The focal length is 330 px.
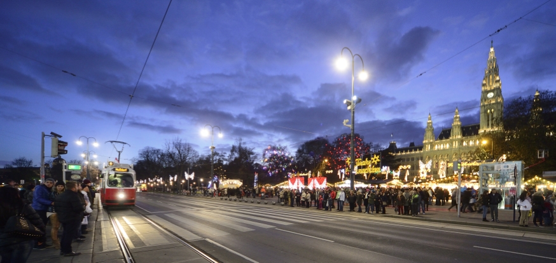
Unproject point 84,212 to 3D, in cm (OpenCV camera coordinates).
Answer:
(-563, 236, 969)

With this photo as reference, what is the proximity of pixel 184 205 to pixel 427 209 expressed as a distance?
18500 millimetres

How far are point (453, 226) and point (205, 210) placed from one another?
1402cm

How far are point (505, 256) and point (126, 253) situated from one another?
9.24 metres

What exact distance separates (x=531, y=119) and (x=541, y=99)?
159 inches

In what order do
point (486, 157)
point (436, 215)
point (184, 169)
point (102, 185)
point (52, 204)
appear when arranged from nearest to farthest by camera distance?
point (52, 204) → point (436, 215) → point (102, 185) → point (486, 157) → point (184, 169)

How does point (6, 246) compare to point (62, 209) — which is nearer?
point (6, 246)

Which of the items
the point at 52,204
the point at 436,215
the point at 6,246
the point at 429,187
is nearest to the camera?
the point at 6,246

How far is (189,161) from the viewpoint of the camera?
74688 millimetres

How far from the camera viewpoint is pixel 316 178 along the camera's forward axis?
33438mm

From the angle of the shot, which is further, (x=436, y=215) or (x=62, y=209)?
(x=436, y=215)

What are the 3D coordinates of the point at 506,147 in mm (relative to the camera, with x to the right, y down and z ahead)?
(31290, 2219, 45469)

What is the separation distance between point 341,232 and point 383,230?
78.9 inches

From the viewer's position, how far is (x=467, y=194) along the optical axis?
2108 centimetres

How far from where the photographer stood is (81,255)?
311 inches

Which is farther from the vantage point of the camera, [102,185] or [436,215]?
[102,185]

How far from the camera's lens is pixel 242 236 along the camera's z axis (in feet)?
35.7

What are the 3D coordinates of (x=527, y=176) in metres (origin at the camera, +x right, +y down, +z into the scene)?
(32.66, 5.95, 43.47)

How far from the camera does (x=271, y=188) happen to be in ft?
161

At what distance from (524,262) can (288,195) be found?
936 inches

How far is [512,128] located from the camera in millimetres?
44250

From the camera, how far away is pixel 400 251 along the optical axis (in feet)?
27.9

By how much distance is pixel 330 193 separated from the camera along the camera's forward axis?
2589 centimetres
